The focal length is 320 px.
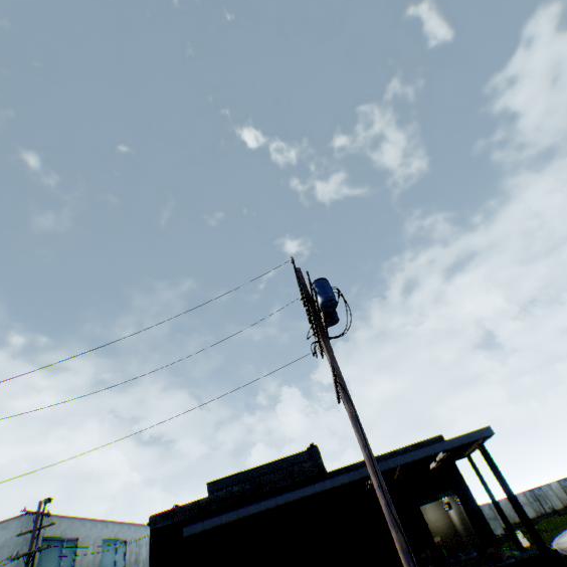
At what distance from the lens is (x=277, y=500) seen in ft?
52.0

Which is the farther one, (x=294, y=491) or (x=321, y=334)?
(x=294, y=491)

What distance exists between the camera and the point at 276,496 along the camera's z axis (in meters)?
16.0

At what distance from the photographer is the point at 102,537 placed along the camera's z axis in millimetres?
26303

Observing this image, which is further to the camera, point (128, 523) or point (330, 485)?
point (128, 523)

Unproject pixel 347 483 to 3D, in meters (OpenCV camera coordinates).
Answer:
(3.41, 10.66, 16.99)

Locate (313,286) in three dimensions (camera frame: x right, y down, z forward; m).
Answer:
(0.85, 0.12, 9.00)

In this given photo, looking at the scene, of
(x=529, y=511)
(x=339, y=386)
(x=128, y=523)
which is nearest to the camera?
(x=339, y=386)

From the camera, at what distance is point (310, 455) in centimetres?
2212

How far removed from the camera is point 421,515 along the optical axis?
52.1 ft

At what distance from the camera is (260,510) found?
619 inches

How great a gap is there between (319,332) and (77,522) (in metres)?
28.5

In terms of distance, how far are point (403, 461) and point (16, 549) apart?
24.0 meters

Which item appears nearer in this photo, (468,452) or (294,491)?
(294,491)

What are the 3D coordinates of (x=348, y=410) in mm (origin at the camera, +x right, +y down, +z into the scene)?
(1470, 2898, 7217)

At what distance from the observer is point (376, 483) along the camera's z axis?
20.5 feet

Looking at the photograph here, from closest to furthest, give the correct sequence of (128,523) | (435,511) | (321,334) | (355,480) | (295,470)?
(321,334), (355,480), (295,470), (435,511), (128,523)

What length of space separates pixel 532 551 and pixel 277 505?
12.3 metres

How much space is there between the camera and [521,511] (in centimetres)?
1524

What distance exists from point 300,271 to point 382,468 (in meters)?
11.9

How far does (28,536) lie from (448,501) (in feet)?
92.4

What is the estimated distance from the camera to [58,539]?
2277 cm

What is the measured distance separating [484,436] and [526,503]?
136ft
